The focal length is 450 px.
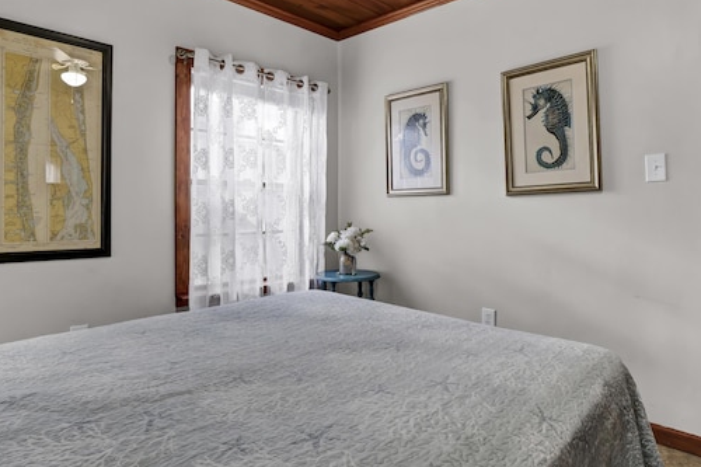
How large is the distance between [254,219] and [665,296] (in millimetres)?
2291

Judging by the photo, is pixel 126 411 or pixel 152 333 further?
pixel 152 333

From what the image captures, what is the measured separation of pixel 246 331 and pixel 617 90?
212 centimetres

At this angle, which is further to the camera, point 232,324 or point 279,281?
point 279,281

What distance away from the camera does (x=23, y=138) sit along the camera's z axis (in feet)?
6.82

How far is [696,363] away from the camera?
210 centimetres

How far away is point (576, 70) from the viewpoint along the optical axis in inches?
92.6

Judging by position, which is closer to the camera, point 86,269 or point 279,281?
point 86,269

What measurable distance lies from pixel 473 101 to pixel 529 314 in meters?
1.33

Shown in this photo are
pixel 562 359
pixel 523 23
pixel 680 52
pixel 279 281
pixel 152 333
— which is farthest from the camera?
pixel 279 281

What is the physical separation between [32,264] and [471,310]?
2.40 meters

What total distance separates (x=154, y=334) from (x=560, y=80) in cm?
232

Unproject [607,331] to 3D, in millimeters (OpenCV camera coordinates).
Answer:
(1319, 501, 2330)

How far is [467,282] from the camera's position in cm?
285

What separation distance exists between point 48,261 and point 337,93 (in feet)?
7.50

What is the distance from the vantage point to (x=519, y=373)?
1.15 meters

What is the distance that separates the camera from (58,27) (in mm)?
2162

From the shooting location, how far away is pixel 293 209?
3.13 m

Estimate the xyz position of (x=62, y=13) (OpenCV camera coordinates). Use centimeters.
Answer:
(-143, -109, 218)

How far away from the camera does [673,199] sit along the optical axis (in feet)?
6.90

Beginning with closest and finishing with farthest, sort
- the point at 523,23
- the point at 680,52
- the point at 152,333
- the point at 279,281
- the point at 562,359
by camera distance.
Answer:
the point at 562,359 < the point at 152,333 < the point at 680,52 < the point at 523,23 < the point at 279,281

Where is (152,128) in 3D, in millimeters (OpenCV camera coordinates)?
(-1118, -594, 2506)

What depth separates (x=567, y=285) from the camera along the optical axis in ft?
8.05
